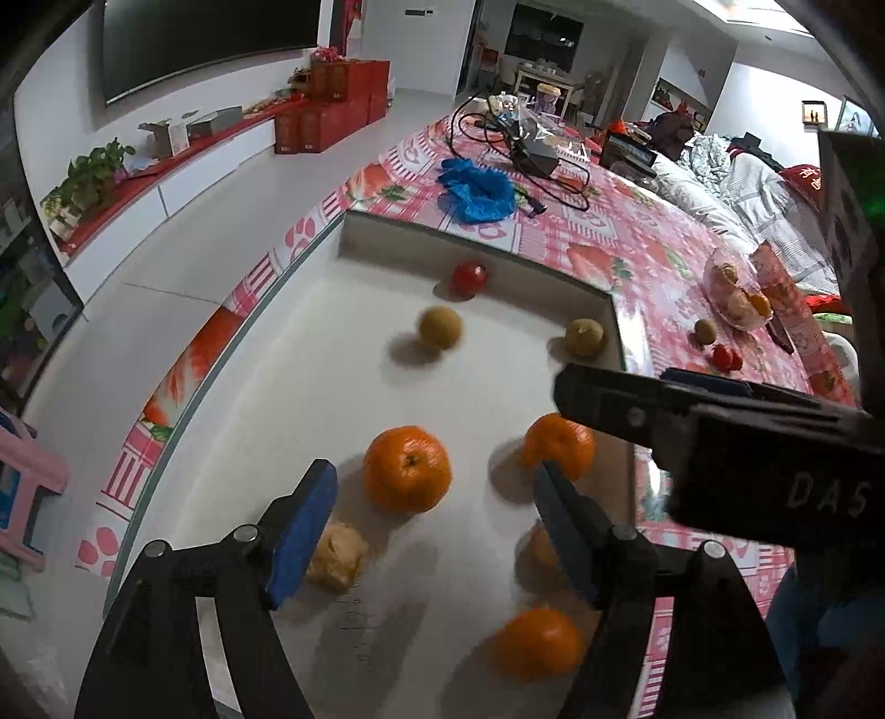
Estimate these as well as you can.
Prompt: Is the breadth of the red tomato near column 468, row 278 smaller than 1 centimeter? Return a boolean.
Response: False

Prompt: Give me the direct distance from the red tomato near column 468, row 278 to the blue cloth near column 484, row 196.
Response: Approximately 16.7 centimeters

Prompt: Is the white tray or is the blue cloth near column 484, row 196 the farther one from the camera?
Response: The blue cloth

